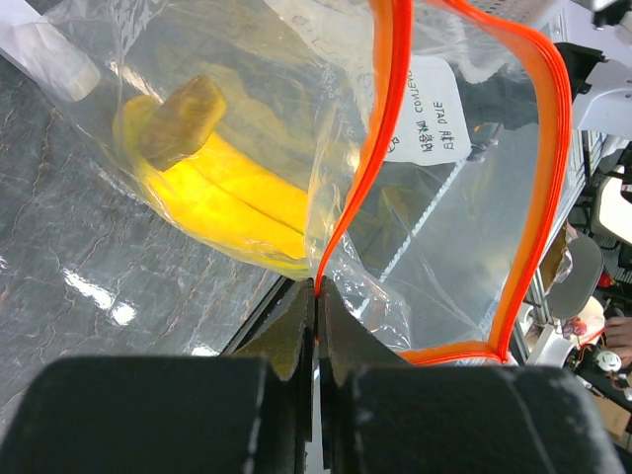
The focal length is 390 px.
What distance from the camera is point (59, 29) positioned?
23.1 centimetres

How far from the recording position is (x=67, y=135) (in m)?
0.256

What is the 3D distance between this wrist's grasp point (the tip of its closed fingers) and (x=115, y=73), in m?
0.206

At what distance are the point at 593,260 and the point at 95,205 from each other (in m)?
1.538

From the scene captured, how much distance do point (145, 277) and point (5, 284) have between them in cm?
9.0

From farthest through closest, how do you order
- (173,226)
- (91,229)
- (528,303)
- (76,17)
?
(528,303)
(173,226)
(91,229)
(76,17)

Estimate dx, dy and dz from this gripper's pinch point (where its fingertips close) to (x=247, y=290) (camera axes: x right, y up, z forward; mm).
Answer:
(-72, -33, 236)

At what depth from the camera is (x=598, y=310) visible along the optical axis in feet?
4.840

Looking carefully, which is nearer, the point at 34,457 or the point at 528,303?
the point at 34,457

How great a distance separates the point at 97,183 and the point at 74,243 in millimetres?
46

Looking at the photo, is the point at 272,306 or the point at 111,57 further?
the point at 272,306

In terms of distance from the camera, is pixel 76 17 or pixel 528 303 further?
pixel 528 303

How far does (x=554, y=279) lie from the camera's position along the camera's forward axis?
131.2 cm

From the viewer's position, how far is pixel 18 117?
0.237 meters

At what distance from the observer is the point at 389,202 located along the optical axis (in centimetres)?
48.6

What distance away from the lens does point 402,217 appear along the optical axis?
0.516m

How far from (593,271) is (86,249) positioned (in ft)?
5.009

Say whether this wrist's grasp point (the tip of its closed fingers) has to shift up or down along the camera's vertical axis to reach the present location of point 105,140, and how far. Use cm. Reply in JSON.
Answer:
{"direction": "up", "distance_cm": 8.6}

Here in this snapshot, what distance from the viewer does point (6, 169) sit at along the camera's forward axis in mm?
240

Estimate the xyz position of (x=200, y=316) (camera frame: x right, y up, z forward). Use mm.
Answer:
(-112, -72, 358)

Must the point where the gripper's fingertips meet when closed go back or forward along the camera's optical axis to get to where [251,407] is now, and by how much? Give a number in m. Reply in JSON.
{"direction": "back", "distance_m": 0.117}

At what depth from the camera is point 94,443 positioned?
0.029 meters

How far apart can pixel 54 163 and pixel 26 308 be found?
0.103 metres

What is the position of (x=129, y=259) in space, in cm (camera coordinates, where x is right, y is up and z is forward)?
(-15.1, -1.6, 30.3)

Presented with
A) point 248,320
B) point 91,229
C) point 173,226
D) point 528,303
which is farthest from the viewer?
point 528,303

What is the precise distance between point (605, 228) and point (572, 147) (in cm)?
221.2

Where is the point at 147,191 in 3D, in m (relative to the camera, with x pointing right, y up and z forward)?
(-0.127, 0.035, 0.281)
